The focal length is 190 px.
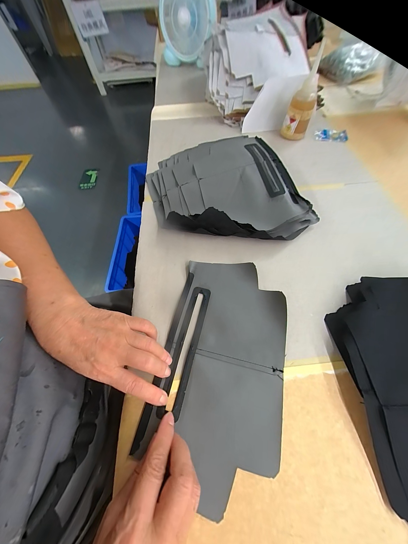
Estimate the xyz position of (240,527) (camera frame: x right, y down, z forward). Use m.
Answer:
(0.036, 0.252, 0.185)

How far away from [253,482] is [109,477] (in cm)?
19.4

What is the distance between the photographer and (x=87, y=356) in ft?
0.68

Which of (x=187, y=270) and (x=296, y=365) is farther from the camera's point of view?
(x=187, y=270)

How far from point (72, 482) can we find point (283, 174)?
1.795 ft

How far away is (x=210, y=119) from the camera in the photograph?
22.65 inches

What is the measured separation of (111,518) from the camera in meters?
0.16

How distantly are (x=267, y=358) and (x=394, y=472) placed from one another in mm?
157

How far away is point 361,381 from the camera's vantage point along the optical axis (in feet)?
0.74

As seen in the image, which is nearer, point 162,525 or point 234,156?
point 162,525

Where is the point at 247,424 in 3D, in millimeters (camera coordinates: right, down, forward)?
(52, 183, 226)

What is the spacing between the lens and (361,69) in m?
0.63

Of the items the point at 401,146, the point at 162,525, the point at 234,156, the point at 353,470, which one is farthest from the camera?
the point at 401,146

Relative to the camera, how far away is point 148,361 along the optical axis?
0.692ft

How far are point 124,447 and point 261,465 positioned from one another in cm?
15.6

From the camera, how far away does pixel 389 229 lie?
362 millimetres

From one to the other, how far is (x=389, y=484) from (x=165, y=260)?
15.12 inches

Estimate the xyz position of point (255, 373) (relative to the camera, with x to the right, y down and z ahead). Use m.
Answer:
(0.068, 0.134, 0.249)

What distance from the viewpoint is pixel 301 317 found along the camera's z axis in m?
0.29

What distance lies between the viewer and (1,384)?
0.485 ft

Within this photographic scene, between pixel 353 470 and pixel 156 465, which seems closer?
pixel 156 465

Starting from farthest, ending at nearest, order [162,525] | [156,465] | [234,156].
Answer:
[234,156], [156,465], [162,525]

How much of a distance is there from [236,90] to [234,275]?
22.03 inches
